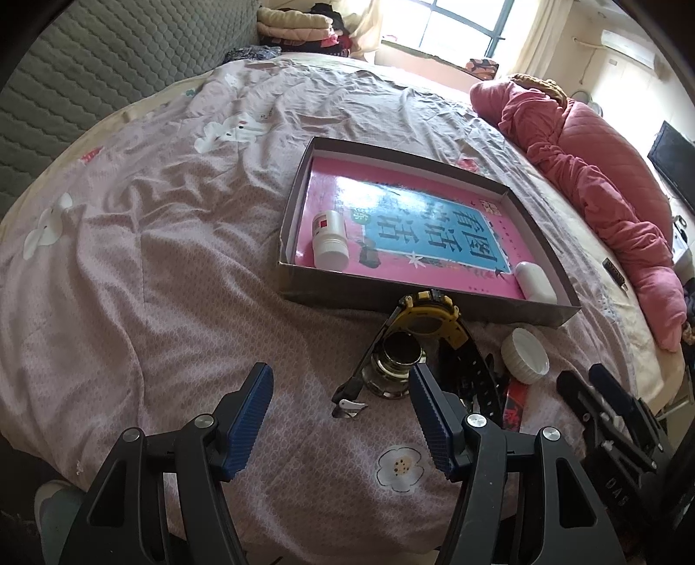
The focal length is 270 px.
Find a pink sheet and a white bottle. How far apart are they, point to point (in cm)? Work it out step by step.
Pink sheet: pixel (152, 261), depth ~ 18.1 cm
White bottle: pixel (330, 239), depth ~ 18.9 cm
Offset in the image plane ~ 15.0 cm
Depth offset = 18.9 - 18.1 = 0.8 cm
Total distance = sqrt(offset in the image plane**2 + depth offset**2) = sqrt(15.0**2 + 0.8**2) = 15.0 cm
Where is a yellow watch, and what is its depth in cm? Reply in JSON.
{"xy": [428, 315], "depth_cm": 16.9}
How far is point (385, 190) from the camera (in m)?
0.293
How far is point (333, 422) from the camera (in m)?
0.147
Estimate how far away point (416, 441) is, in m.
0.148
